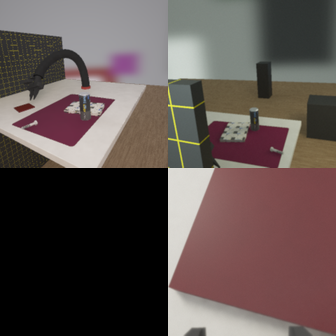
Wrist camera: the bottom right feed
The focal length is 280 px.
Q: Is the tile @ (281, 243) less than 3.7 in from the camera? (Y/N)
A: N
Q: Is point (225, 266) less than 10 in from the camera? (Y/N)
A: Y
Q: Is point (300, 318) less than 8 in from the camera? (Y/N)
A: Y
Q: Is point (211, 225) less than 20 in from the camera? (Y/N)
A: Y
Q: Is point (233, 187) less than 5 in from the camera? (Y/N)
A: N
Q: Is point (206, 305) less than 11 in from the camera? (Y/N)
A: Y
